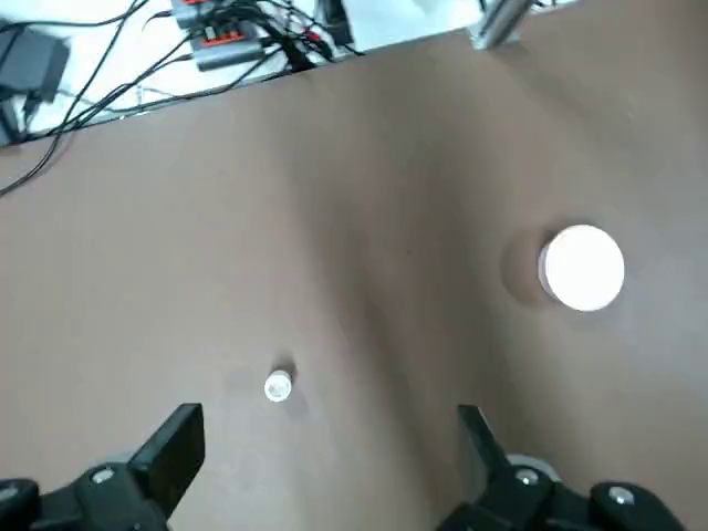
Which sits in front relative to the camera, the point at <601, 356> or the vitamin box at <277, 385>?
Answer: vitamin box at <277, 385>
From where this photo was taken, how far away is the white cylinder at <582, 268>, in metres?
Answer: 0.604
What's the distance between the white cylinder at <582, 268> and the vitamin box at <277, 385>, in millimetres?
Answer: 451
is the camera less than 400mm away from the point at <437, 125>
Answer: No
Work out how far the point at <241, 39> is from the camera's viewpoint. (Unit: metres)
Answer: 0.600
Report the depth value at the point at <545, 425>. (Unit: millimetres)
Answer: 627
